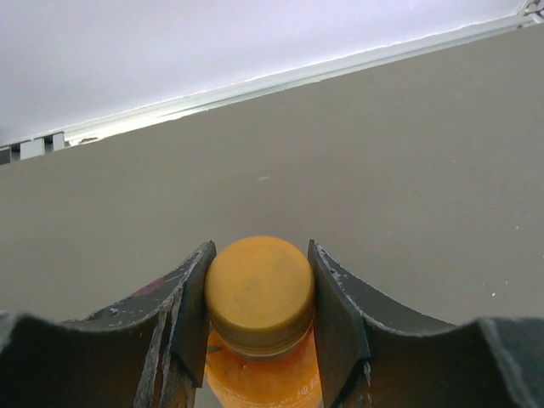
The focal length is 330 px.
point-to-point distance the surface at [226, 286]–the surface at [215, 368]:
3.6 centimeters
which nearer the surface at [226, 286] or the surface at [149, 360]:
the surface at [149, 360]
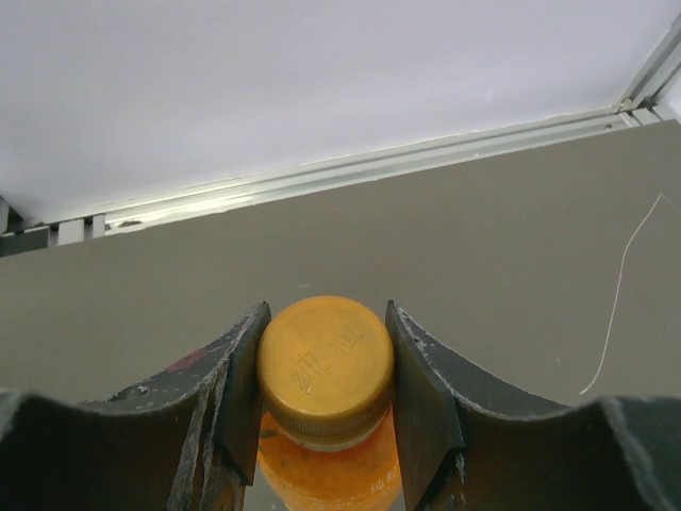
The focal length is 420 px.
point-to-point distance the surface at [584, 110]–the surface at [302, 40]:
37.6 centimeters
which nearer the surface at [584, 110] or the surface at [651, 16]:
the surface at [651, 16]
